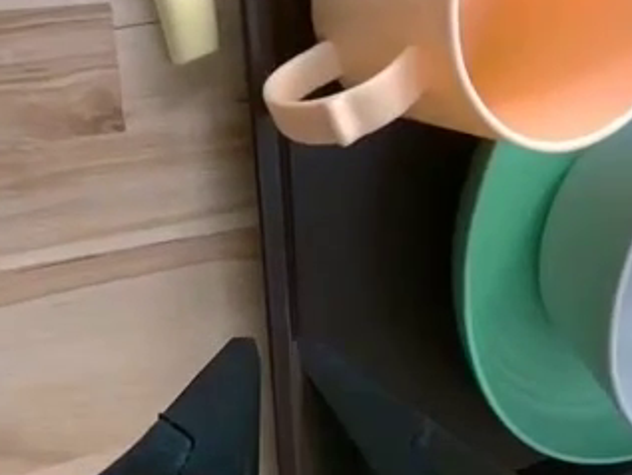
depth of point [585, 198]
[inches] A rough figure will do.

11 in or so.

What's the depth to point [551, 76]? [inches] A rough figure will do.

The depth is 9 in.

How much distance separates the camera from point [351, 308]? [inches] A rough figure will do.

Roughly 12 in.

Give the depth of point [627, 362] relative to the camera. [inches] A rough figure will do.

Approximately 13 in.

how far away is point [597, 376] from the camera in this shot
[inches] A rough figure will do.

It's 11 in away.

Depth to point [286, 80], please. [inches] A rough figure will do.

Looks like 9 in.

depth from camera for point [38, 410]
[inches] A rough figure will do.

Approximately 10 in.

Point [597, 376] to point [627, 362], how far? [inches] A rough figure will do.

I get 3 in.

